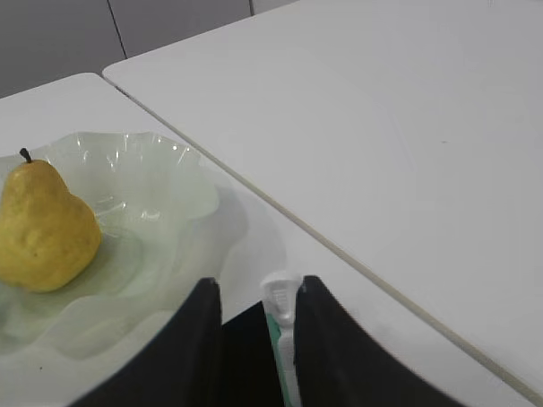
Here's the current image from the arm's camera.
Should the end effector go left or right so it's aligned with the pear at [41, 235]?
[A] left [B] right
[A] left
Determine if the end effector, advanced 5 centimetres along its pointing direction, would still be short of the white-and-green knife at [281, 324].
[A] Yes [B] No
[B] No
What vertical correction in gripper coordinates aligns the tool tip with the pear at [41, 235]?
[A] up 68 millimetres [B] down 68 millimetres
[B] down 68 millimetres
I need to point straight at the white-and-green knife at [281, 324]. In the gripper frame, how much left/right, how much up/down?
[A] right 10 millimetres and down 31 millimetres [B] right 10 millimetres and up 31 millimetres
[A] right 10 millimetres and down 31 millimetres
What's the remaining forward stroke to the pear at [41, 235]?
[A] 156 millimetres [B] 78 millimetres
[A] 156 millimetres
